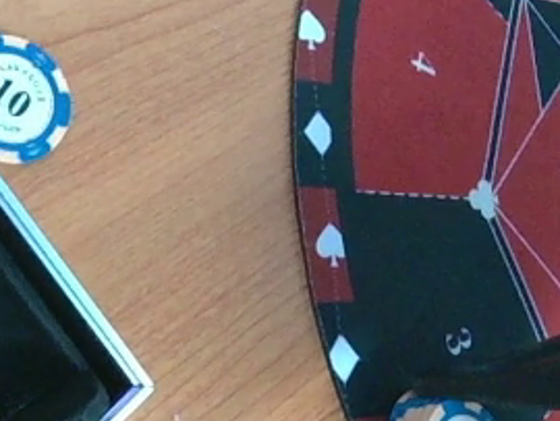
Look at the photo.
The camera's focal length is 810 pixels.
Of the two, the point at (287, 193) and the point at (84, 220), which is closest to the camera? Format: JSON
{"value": "point at (84, 220)"}
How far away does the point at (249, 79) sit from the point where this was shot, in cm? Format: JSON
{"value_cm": 30.1}
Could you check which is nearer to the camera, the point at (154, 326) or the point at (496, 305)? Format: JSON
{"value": "point at (154, 326)"}
